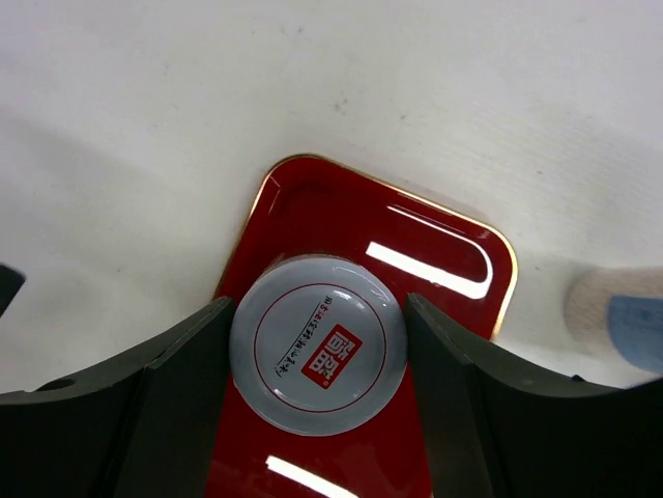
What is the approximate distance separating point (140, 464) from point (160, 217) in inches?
8.54

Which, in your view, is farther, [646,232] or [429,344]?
[646,232]

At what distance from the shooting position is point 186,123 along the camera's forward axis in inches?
10.74

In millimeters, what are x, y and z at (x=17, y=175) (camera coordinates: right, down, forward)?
(-210, -51, 268)

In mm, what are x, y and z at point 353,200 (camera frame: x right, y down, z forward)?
(13, -34, 266)

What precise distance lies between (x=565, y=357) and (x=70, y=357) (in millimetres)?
323

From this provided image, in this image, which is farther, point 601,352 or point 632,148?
point 632,148

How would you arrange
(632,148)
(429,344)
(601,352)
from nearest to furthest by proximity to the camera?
(429,344) < (601,352) < (632,148)

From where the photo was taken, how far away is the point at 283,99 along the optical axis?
10.84 inches

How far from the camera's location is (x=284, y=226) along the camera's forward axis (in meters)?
0.27

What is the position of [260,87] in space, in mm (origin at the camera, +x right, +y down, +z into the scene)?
(-49, -112, 276)

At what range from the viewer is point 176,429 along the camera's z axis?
0.09m

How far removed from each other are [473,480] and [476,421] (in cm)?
1.3

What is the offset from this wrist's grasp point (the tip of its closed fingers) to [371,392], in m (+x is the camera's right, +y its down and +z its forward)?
(0.018, 0.028, -0.011)

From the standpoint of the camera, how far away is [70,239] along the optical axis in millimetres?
266

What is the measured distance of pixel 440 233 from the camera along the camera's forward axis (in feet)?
0.87

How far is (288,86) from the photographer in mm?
276

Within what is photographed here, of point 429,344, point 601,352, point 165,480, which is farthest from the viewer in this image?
point 601,352

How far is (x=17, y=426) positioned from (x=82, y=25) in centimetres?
31.9

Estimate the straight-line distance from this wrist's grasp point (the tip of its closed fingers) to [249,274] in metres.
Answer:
0.12

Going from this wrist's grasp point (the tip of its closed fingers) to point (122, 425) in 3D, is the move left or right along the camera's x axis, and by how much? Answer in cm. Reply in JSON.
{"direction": "left", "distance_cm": 3.2}

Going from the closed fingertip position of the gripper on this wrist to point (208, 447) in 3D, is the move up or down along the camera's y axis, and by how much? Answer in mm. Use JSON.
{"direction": "down", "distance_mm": 36}

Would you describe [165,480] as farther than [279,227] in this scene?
No

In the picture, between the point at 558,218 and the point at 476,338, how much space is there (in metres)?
0.21

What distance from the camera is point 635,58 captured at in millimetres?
283

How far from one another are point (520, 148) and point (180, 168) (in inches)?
9.05

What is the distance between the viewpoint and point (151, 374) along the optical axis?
8.1cm
